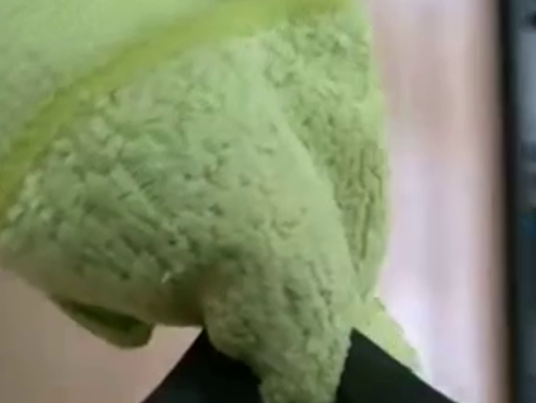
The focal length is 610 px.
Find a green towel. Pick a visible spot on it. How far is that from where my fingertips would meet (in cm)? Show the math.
Where the fingertips would meet: pixel (286, 320), depth ≈ 10.9 cm
Green towel: pixel (95, 38), depth ≈ 7.2 cm
Ahead = object depth − fingertip depth = 7.2 − 10.9 = -3.7 cm
Right of the fingertips ≈ -2.6 cm
Down from the fingertips ≈ -4.0 cm
Distance = √(ahead² + right² + down²) = √((-3.7)² + (-2.6)² + (-4.0)²) = 6.0 cm
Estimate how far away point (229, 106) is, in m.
0.078
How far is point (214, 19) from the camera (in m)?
0.078
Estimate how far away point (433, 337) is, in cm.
36.1
